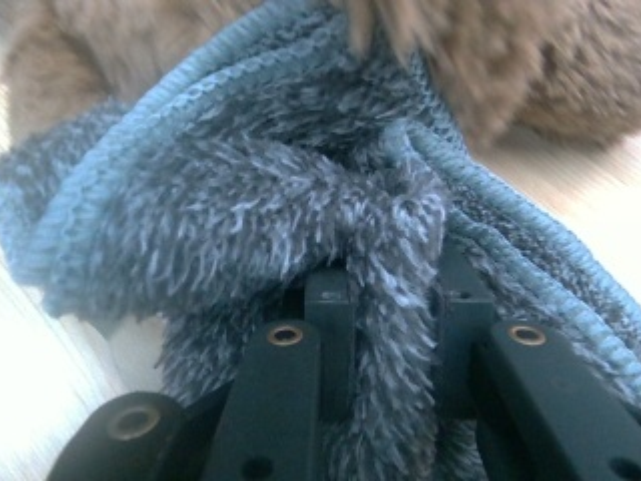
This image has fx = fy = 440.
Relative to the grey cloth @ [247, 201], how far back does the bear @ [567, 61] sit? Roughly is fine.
about 5 cm
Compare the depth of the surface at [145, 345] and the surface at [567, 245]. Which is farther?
the surface at [145, 345]
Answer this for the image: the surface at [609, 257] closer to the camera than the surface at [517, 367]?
no
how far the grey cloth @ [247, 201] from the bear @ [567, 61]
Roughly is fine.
about 12 cm
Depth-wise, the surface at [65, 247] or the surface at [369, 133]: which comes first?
the surface at [65, 247]
